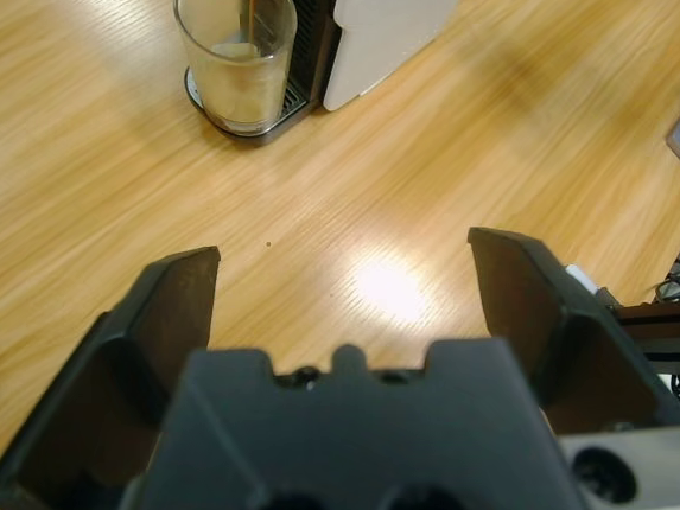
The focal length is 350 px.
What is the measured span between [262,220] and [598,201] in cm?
37.1

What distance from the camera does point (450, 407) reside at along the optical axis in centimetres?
4.8

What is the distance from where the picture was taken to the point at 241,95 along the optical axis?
248 mm

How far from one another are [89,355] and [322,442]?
5.1 cm

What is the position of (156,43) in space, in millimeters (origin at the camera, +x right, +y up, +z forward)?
(-162, 186, 317)

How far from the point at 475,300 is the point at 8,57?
1.473 feet

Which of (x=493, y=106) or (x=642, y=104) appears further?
(x=642, y=104)

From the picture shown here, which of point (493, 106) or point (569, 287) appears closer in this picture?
point (569, 287)

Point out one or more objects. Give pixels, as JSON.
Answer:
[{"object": "cup", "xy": [237, 50]}]

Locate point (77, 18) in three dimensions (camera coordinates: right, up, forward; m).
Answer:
(-0.225, 0.203, 0.304)

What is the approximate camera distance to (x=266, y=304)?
28.6cm

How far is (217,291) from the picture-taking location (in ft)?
0.916

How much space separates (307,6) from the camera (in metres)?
0.238

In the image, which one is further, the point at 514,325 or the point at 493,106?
the point at 493,106

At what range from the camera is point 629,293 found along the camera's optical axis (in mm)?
380

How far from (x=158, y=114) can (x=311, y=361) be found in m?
0.243

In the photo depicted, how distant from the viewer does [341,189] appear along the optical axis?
0.327 metres

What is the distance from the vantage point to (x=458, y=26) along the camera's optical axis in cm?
41.0
